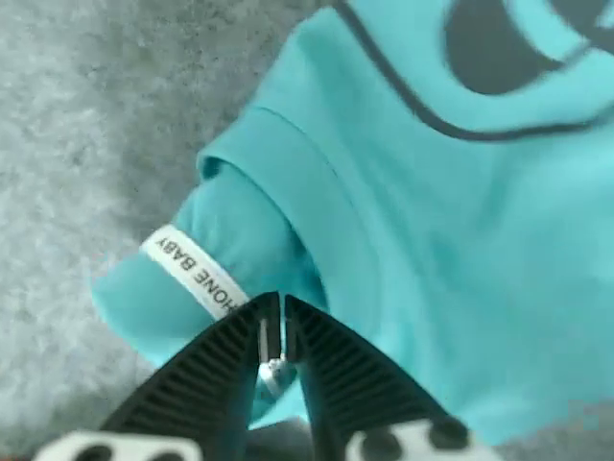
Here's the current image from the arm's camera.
What's the z-distance of the white label at (191, 271) from the camera?
Answer:
roughly 5.3 inches
need distance the white label at (191, 271) to point (54, 386)
Answer:
roughly 4.1 inches
how far away is point (79, 312) from the camera in this shot
Answer:
roughly 6.9 inches
What's the camera depth reading for the teal shirt at (433, 240)?
Answer:
roughly 5.9 inches
Depth to point (419, 210), please.
Answer:
roughly 5.9 inches
Is point (54, 386) located more distant from the camera compared to point (427, 212)? (yes/no)
Answer:
yes
camera distance: point (55, 263) less than point (193, 235)? (yes/no)
Answer:
no
